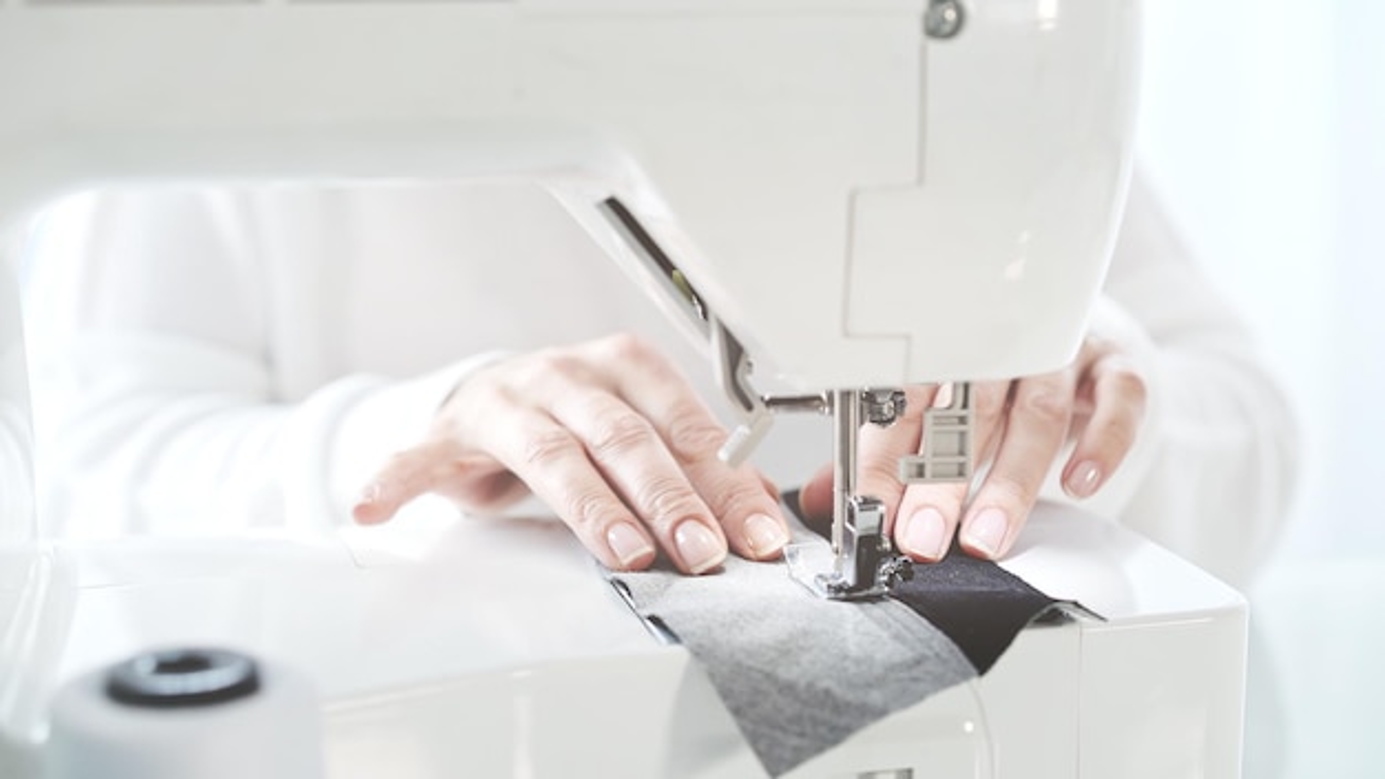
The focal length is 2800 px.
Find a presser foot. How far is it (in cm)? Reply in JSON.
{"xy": [837, 580], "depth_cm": 70.1}
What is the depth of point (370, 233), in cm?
108.1
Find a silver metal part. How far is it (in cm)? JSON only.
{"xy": [855, 512], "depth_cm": 70.0}
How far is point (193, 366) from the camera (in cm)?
103.5
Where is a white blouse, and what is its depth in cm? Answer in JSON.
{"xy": [461, 279], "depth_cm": 108.3}
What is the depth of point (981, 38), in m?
0.65
